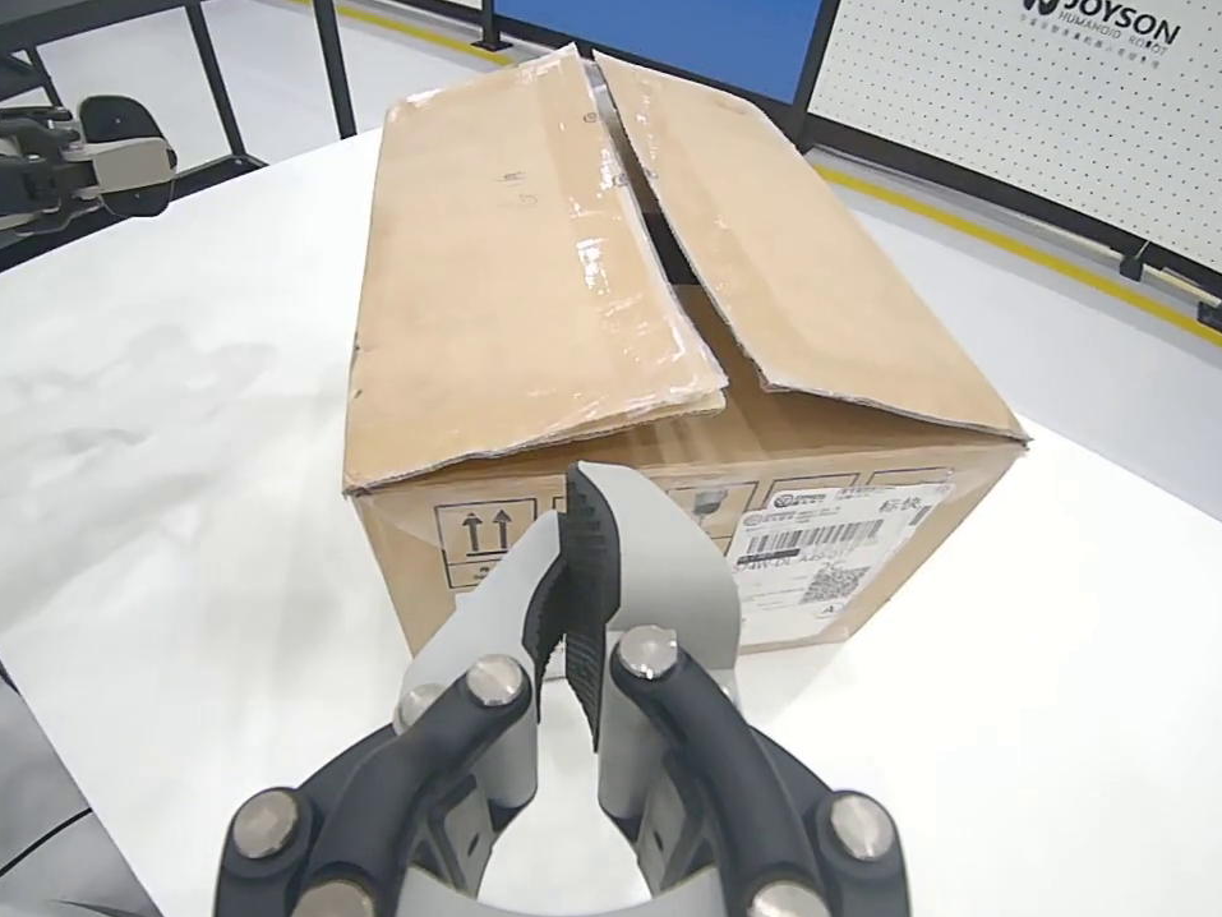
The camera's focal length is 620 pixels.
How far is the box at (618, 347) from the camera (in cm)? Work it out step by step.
Actual size ≈ 22.0 cm
Opposite edges: (354, 350), (958, 345)
Size in the image = √((958 − 354)² + (350 − 345)²) = 604 px
Distance = focal length × actual size / size in the image = 620 × 22.0 / 604 = 22.6 cm
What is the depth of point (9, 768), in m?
0.806
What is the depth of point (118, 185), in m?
0.290
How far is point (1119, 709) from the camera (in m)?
0.329
